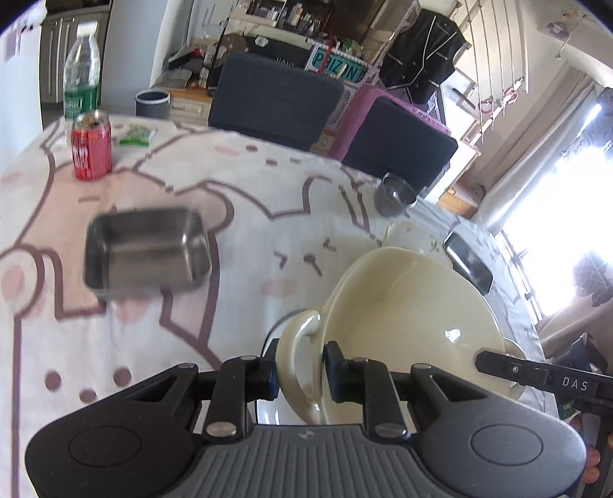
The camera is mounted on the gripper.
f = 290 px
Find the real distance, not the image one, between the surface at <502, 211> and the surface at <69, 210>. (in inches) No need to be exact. 127 inches
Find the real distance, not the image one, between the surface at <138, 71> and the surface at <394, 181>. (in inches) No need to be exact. 80 inches
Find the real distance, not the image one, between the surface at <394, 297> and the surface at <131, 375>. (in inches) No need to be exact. 10 inches
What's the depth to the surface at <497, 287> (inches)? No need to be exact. 23 inches
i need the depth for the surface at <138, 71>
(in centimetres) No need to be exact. 136 centimetres
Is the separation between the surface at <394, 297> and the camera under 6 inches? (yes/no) no
